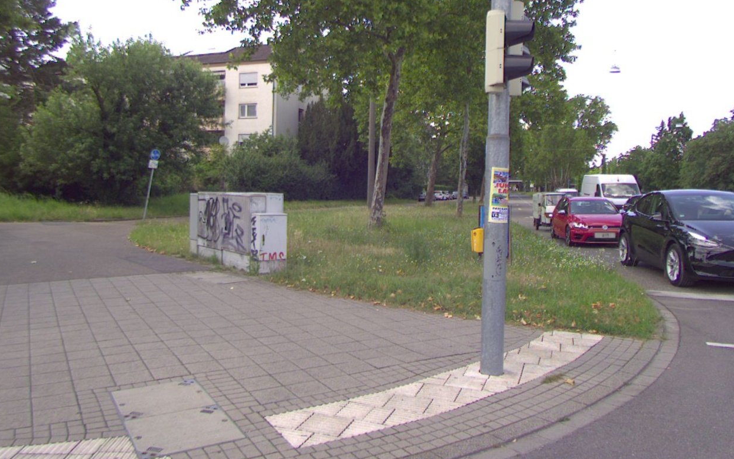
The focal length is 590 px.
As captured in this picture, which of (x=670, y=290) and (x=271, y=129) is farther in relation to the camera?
(x=271, y=129)

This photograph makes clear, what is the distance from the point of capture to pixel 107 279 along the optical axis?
31.6 feet

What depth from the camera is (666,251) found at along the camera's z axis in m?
10.9

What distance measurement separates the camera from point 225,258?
1161 cm

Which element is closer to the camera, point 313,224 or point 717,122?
point 313,224

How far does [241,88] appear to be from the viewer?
53410 millimetres

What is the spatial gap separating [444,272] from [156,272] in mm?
5130

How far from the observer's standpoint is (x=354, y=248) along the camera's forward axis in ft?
43.2

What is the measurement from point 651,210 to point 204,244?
30.2ft

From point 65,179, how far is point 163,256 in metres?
21.2

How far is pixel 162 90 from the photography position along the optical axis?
1169 inches

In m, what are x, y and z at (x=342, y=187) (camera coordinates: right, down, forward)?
(-2.30, -3.66, 52.96)

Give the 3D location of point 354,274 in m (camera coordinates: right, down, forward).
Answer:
(-0.21, 0.66, 9.17)

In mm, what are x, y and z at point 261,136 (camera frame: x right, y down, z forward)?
(-8967, -7584, 48663)

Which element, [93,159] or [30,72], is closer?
[93,159]

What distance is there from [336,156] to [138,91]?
23.6 m

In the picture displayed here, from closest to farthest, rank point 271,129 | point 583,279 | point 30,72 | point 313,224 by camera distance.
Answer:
1. point 583,279
2. point 313,224
3. point 30,72
4. point 271,129

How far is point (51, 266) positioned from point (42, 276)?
1102 mm

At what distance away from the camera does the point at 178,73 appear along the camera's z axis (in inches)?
1166

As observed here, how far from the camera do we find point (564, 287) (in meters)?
8.31

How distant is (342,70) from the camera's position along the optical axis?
41.8 feet

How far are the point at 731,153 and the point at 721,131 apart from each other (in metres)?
2.68

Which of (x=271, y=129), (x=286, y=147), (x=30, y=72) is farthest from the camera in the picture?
(x=271, y=129)
